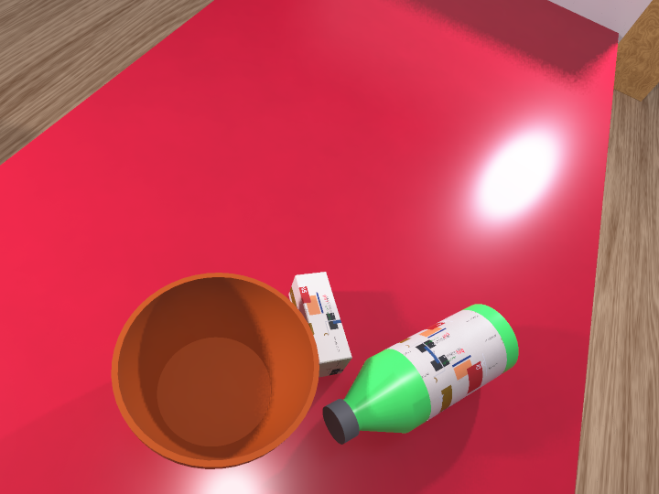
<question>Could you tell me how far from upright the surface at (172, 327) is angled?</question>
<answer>around 26 deg</answer>
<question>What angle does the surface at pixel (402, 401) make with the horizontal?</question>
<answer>around 38 deg</answer>
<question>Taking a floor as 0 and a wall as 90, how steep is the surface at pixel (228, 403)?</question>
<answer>around 0 deg</answer>
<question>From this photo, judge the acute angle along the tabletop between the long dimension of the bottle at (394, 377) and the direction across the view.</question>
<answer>around 31 deg</answer>
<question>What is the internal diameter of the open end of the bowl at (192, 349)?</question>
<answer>around 13 centimeters</answer>
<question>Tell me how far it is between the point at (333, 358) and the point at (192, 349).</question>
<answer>around 11 centimeters</answer>
